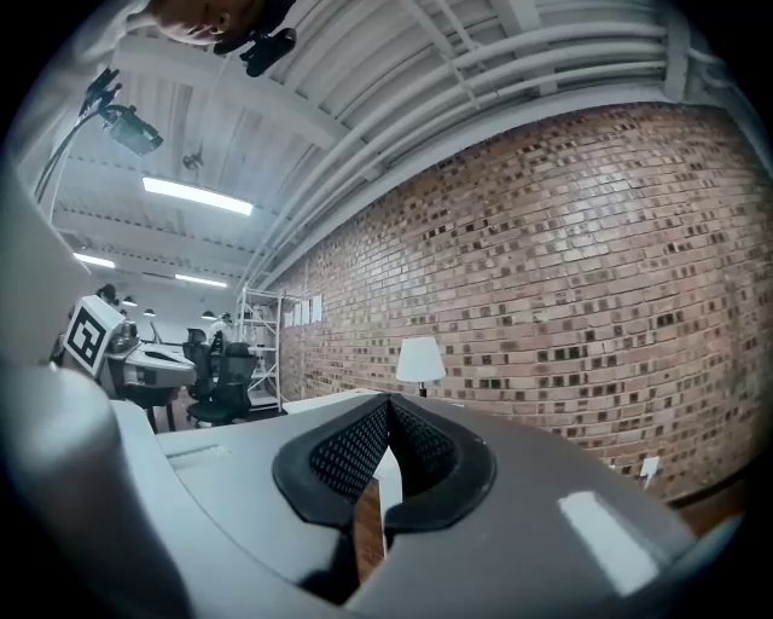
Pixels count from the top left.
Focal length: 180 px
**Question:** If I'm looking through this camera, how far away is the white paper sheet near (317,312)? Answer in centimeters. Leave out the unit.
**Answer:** 194.1

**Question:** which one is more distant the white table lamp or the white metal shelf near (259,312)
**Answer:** white metal shelf

